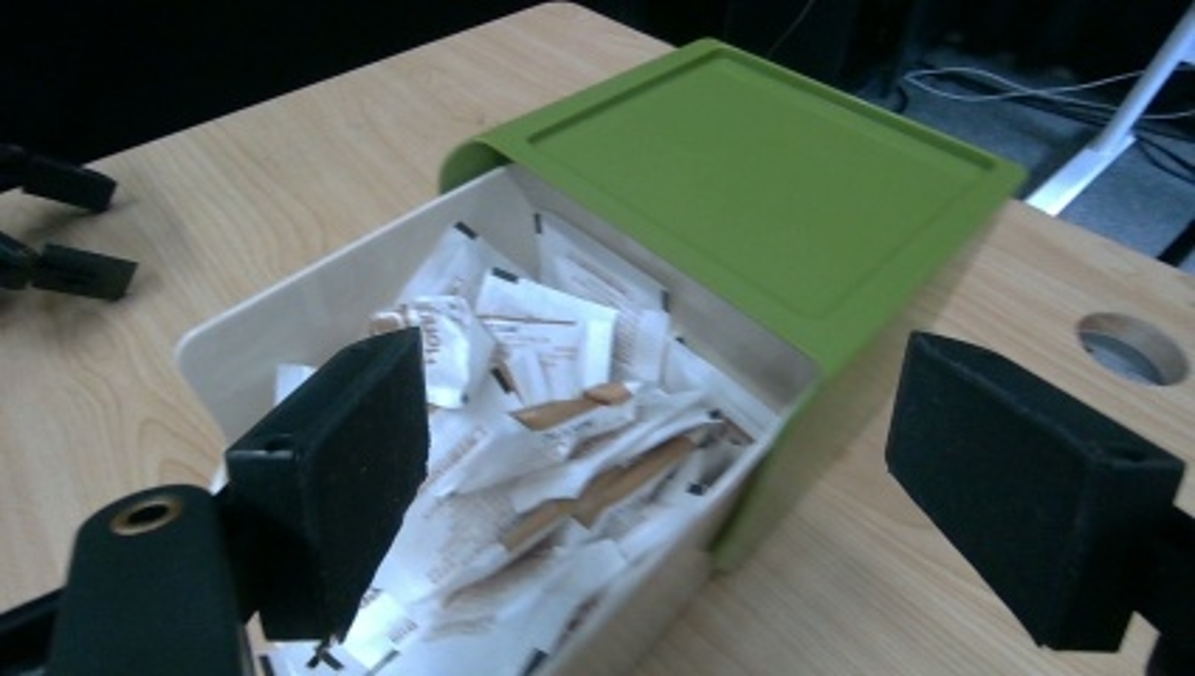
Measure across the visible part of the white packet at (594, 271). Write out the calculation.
Actual size: about 6.9 cm
Edges: (551, 214), (661, 361)
Size in pixels = sqrt((661 - 551)^2 + (361 - 214)^2) = 184 px
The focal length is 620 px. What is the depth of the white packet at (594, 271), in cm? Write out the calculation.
Depth = focal length * actual size / size in pixels = 620 * 6.9 / 184 = 23.2 cm
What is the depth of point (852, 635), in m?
0.224
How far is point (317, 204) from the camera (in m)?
0.391
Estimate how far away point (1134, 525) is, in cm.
6.2
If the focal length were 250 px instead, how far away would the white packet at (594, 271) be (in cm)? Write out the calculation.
Depth = focal length * actual size / size in pixels = 250 * 6.9 / 184 = 9.4 cm
